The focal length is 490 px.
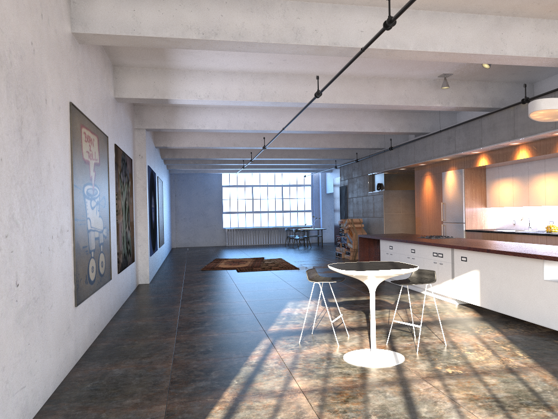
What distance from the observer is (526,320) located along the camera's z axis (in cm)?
591

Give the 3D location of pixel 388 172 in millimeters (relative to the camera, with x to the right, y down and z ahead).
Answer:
(3351, -1122, 14851)

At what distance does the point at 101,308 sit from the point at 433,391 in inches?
176

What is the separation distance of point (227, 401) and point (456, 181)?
8.94m

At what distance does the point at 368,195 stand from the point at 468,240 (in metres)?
7.46

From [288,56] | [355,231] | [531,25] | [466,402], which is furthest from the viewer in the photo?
[355,231]

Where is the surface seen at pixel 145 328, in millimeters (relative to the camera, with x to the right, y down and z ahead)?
(-1794, 1598, 6641)

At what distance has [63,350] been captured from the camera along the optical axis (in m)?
4.64

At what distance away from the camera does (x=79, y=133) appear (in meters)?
5.56

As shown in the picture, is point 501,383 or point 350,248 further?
point 350,248

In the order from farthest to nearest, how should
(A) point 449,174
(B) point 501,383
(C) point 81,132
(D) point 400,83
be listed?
(A) point 449,174 → (D) point 400,83 → (C) point 81,132 → (B) point 501,383

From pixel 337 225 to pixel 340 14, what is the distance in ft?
57.2

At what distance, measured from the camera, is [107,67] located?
7.61 meters

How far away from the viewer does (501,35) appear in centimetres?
622

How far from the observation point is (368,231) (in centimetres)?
1594

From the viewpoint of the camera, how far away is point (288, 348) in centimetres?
542

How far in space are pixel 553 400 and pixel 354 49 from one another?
4.27 metres

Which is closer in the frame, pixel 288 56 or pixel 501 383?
pixel 501 383

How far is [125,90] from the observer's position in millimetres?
8235

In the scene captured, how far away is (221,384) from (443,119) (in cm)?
1004

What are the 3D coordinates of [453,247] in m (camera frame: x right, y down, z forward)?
(2.66, 0.58, 7.37)

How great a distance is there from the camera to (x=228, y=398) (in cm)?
399

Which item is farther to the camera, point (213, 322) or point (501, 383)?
point (213, 322)
